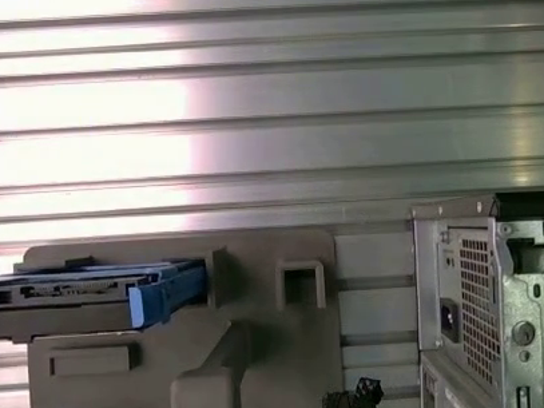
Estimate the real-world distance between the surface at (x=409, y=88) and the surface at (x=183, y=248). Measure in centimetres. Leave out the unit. 19
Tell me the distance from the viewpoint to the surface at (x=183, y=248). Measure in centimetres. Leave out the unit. 37
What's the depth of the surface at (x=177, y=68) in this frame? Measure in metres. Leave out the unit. 0.38
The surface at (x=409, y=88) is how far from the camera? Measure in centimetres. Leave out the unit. 37
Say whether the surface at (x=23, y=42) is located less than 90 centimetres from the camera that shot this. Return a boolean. true
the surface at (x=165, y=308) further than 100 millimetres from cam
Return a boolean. true
